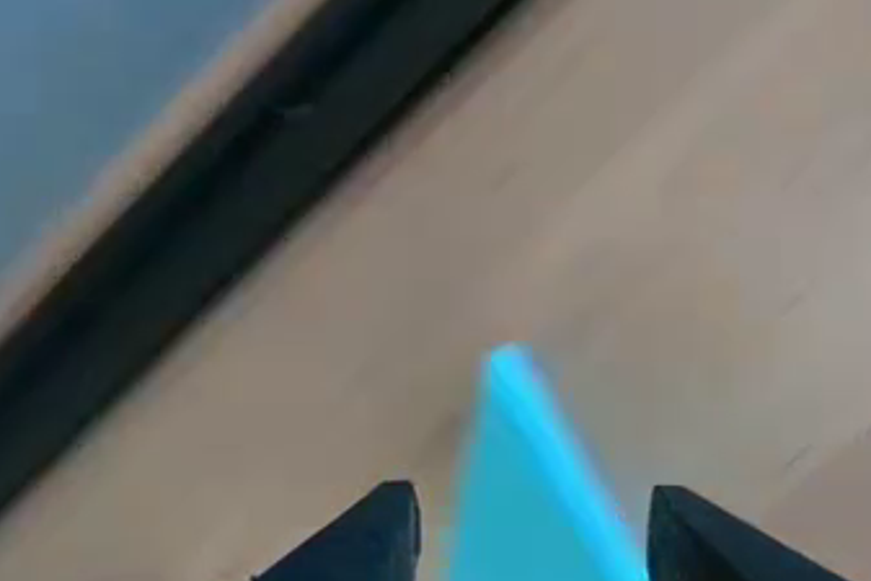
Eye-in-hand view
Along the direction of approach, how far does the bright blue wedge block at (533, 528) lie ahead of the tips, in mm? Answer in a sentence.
The gripper's remaining advance to be level with the bright blue wedge block at (533, 528) is 36 millimetres.
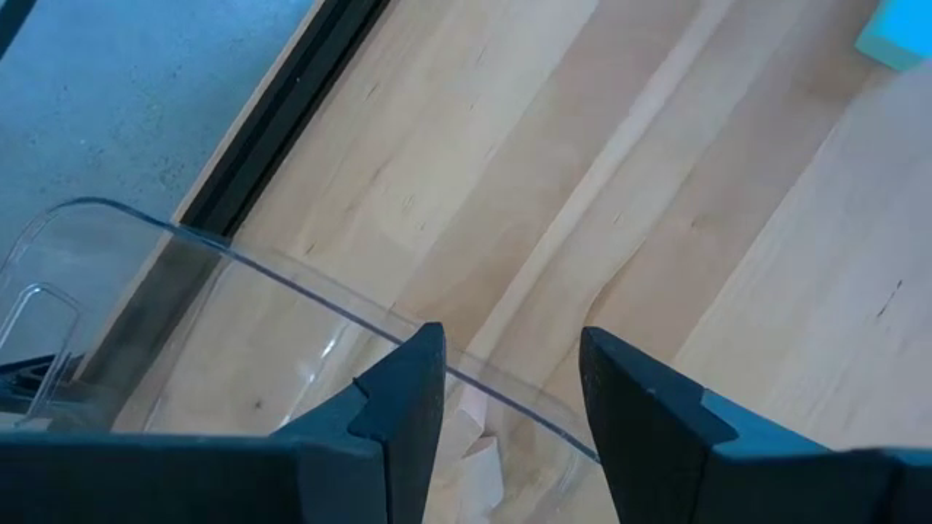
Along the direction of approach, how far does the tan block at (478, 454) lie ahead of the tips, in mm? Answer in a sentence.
The gripper's remaining advance to be level with the tan block at (478, 454) is 106 millimetres.
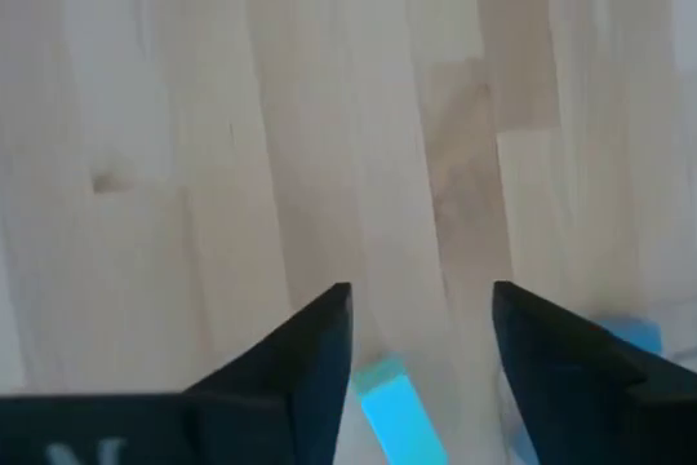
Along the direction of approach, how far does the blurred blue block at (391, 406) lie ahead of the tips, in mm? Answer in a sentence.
The gripper's remaining advance to be level with the blurred blue block at (391, 406) is 78 millimetres.
